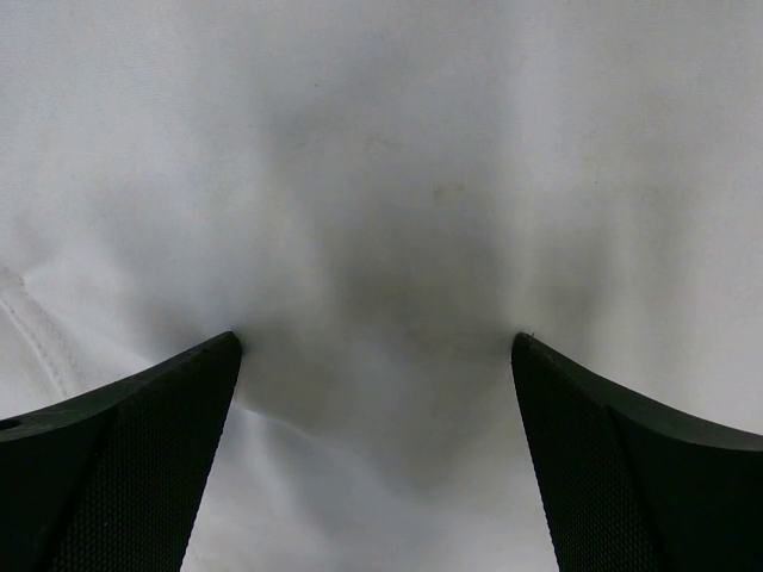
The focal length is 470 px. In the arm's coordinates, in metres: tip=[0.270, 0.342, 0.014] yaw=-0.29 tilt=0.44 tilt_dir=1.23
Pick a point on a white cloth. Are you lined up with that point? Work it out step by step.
White cloth: pixel (374, 187)
Spot straight below the gripper: (373, 342)
Gap right in the picture: about 0.001 m
Gap up in the picture: about 0.050 m
Picture right, in the arm's axes = (cos(yaw), sin(yaw)) = (cos(-0.29), sin(-0.29)) = (0.958, -0.286)
Picture up, in the arm's axes = (-sin(yaw), cos(yaw)) = (0.286, 0.958)
Move = gap right * picture right + gap up * picture up = 0.001 * (0.958, -0.286) + 0.050 * (0.286, 0.958) = (0.015, 0.048) m
Goal = tip + move = (0.270, 0.342) + (0.015, 0.048) = (0.285, 0.390) m
Distance to move = sqrt(0.015^2 + 0.048^2) = 0.050 m
Lined up (within 0.02 m)? 0.050 >= 0.02, so no
